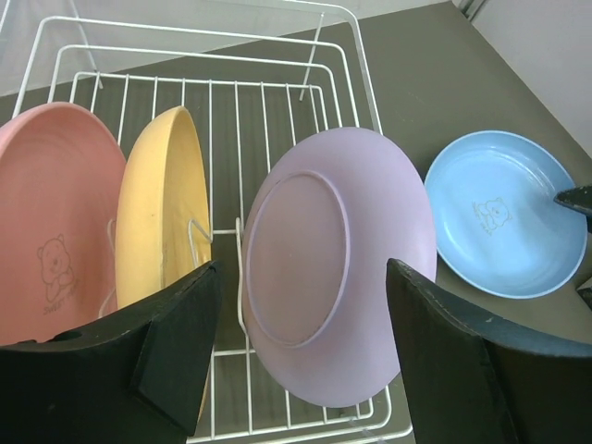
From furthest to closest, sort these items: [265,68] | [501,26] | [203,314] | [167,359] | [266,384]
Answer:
1. [501,26]
2. [265,68]
3. [266,384]
4. [203,314]
5. [167,359]

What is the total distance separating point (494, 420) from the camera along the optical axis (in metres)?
0.066

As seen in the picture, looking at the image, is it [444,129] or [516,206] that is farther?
[444,129]

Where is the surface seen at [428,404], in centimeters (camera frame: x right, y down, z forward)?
(3.5, 4.9, 9.7)

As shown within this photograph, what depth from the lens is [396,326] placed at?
0.429 feet

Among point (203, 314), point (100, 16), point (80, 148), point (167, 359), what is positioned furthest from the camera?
point (100, 16)

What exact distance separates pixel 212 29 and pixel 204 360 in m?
0.437

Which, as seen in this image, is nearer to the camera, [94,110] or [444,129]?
[94,110]

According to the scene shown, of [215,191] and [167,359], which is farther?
[215,191]

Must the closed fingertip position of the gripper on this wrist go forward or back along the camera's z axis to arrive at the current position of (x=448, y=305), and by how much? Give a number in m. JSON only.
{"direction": "back", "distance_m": 0.055}

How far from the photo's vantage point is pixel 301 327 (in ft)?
0.743

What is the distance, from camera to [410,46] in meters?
0.547

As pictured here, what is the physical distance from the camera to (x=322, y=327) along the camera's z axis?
211 mm

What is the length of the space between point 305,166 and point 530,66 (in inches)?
22.41

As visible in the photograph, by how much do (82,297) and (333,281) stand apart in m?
0.177

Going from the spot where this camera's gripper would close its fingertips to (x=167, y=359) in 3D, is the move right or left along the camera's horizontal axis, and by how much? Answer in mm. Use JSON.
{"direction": "left", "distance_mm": 35}

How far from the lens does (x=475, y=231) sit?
0.417 m

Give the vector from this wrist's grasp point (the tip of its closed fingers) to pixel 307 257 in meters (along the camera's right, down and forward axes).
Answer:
(0.003, 0.003, 0.083)

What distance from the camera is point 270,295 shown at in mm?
257

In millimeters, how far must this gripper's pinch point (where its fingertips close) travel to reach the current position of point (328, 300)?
70

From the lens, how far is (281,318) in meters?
0.244

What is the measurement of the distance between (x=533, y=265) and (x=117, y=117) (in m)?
0.497

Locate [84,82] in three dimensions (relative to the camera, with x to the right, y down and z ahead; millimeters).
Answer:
(-242, -157, 400)

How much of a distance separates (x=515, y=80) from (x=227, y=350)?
0.585 metres

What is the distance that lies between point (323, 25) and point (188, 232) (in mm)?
408

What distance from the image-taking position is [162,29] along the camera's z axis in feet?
1.244

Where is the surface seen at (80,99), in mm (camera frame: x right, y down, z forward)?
(-240, -135, 391)
